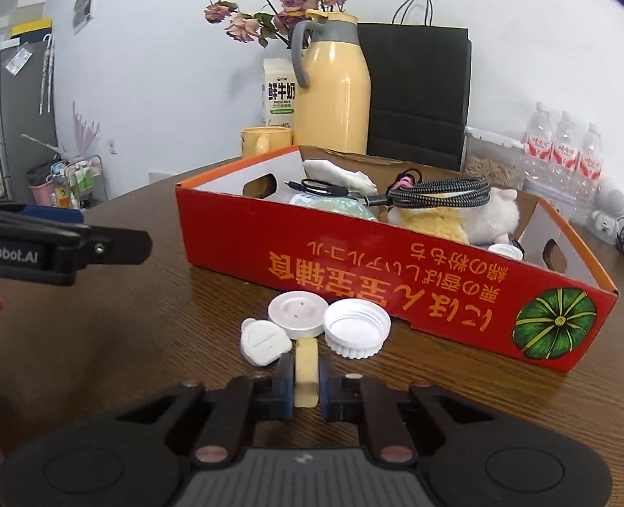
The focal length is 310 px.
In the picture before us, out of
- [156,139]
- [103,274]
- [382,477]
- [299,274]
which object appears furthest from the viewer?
[156,139]

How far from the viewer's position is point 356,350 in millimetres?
174

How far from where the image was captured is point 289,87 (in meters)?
0.616

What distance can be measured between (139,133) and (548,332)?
5.020ft

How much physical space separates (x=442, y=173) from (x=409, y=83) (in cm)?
30.6

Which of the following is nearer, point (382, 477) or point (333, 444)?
point (382, 477)

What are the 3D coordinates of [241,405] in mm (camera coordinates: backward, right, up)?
(-72, -18, -39)

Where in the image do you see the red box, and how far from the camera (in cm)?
[390, 253], 18.0 cm

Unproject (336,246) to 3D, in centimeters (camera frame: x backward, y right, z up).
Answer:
(-19.3, 1.5, 0.4)

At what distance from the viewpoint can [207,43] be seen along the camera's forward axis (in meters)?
0.853

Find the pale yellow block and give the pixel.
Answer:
[306, 373]

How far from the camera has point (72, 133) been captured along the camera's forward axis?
1.621m

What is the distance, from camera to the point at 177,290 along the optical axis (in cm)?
23.2

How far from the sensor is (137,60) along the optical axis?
1045 mm

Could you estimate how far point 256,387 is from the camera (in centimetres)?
8.9

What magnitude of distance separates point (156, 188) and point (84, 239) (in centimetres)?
42.2

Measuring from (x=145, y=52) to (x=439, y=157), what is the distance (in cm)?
124.7

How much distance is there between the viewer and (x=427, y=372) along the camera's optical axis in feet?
0.550

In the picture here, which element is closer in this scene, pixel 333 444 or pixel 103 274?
pixel 333 444
